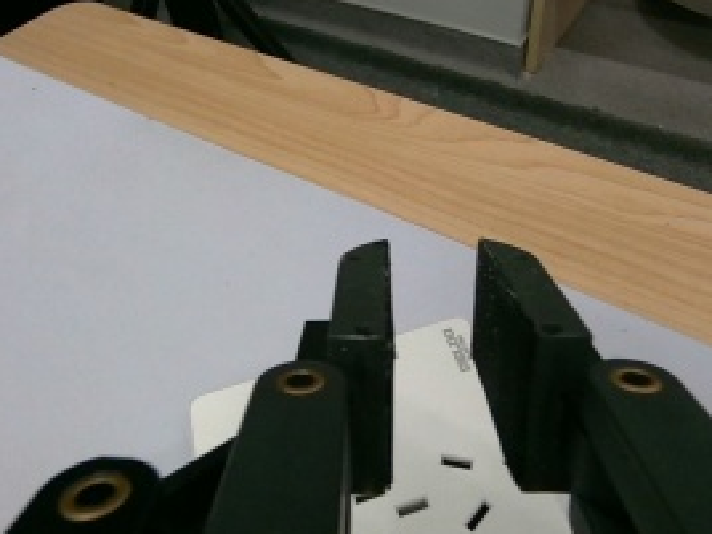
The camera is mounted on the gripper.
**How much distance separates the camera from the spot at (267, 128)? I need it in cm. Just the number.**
31.7

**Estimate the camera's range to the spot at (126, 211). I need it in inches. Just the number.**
10.1

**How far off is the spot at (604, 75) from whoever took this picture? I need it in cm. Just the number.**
131.9

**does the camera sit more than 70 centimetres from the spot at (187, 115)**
No

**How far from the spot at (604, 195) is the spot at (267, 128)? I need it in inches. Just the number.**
7.0

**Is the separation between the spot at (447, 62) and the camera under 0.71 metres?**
No

